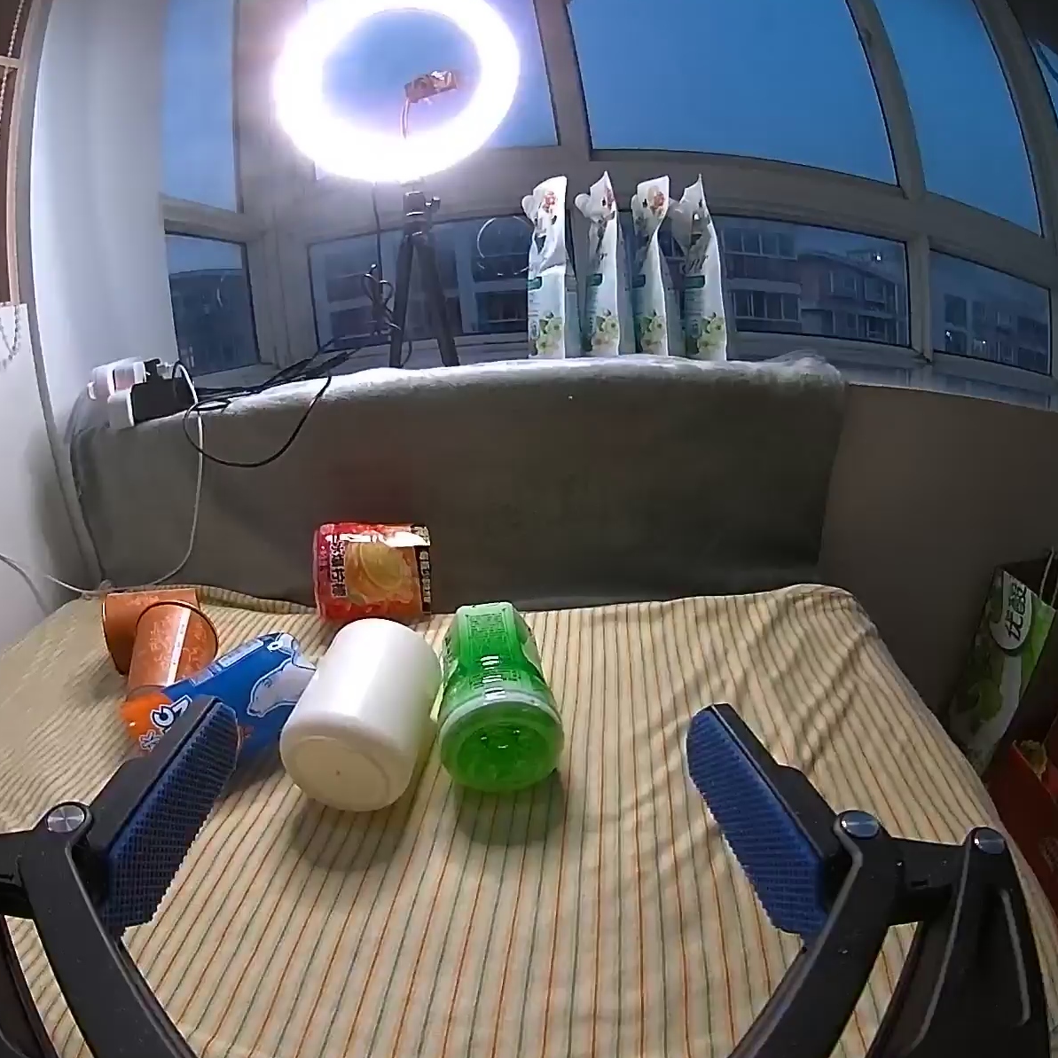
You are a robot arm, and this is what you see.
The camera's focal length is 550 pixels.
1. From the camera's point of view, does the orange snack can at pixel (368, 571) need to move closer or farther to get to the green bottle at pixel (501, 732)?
closer
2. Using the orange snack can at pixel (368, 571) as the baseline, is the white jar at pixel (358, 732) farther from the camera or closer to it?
closer
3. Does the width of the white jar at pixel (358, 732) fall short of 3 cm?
No.
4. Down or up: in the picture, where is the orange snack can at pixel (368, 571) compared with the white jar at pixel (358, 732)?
up
